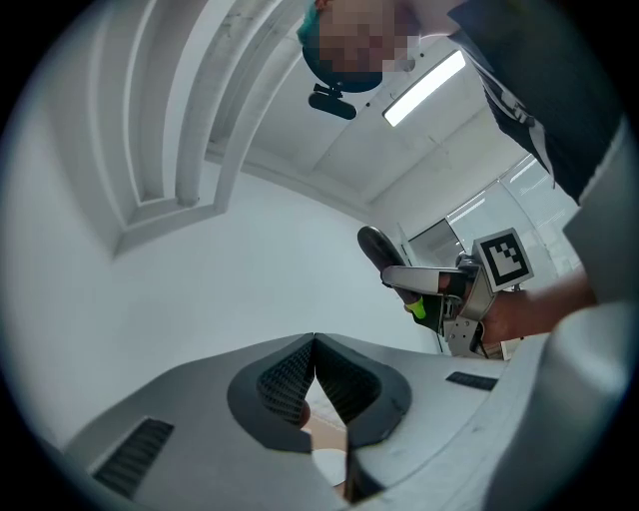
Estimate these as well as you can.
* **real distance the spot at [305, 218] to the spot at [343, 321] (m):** 0.92
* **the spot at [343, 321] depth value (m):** 1.02
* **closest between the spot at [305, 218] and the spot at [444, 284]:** spot at [444, 284]
